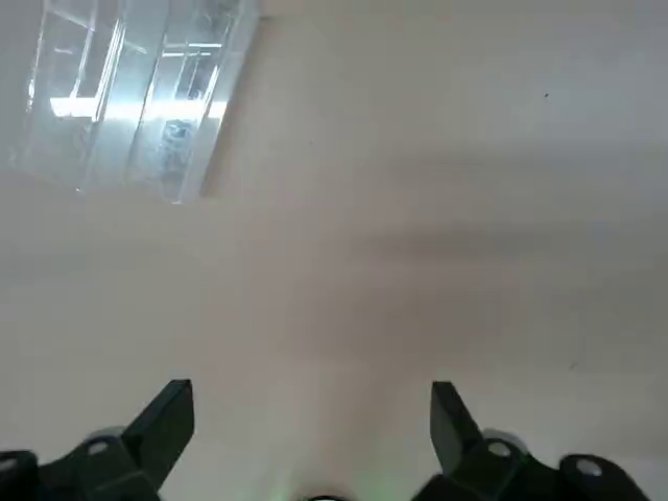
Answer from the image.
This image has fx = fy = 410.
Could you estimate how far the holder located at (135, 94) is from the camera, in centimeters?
approx. 49.9 cm
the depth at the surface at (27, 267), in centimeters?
approx. 56.2 cm
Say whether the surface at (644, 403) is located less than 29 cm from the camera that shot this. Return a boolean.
false
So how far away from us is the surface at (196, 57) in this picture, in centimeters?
approx. 48.8 cm
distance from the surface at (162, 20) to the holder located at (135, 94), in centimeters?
approx. 9.3 cm
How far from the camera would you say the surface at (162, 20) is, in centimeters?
approx. 47.6 cm
